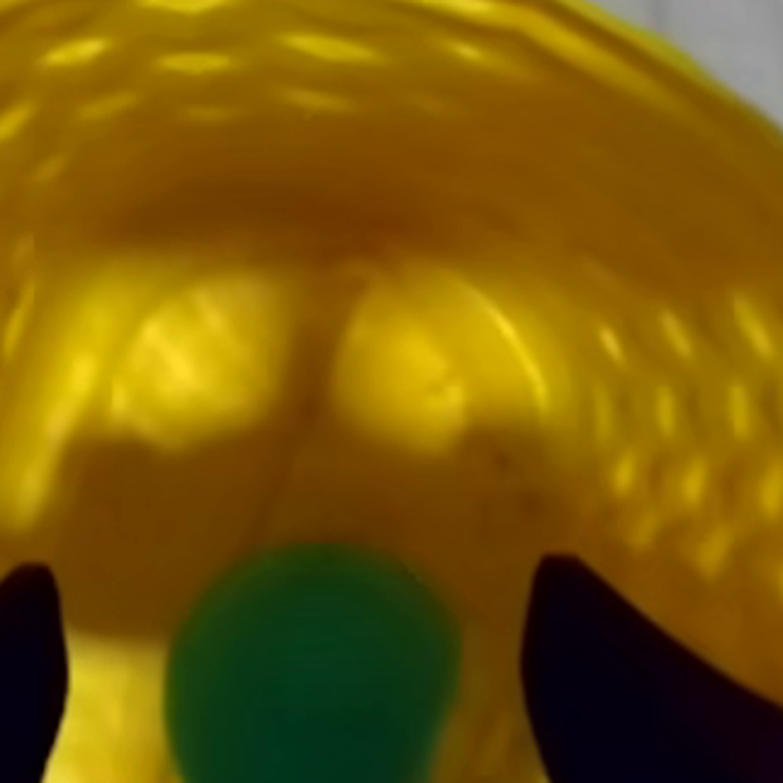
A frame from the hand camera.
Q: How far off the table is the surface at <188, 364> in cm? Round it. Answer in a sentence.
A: Measured up from the table, the surface at <188, 364> is at 0 cm.
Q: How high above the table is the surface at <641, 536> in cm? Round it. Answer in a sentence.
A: Measured up from the table, the surface at <641, 536> is at 3 cm.
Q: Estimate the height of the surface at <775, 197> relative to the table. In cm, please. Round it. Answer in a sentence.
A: Relative to the table, the height of the surface at <775, 197> is 9 cm.
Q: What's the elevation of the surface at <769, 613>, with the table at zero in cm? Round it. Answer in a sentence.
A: Relative to the table, the height of the surface at <769, 613> is 7 cm.
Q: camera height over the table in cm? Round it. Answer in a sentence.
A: The lens's height over the table is 22 cm.
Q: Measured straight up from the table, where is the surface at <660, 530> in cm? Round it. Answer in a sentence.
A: Measured up from the table, the surface at <660, 530> is at 4 cm.
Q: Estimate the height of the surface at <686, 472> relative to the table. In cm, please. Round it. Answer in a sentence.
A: The surface at <686, 472> is 4 cm above the table.
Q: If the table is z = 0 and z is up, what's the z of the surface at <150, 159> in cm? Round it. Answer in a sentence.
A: Relative to the table, the height of the surface at <150, 159> is 3 cm.
